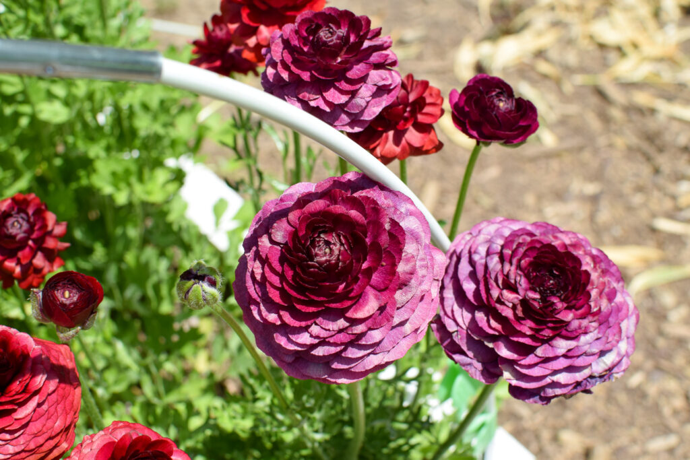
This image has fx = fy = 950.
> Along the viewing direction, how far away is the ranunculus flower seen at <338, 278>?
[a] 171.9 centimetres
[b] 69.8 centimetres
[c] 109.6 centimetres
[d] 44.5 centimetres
[d] 44.5 centimetres
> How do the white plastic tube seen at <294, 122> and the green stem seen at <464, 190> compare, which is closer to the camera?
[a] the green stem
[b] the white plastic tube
[b] the white plastic tube
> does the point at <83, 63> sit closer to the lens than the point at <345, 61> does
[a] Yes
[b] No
[a] Yes
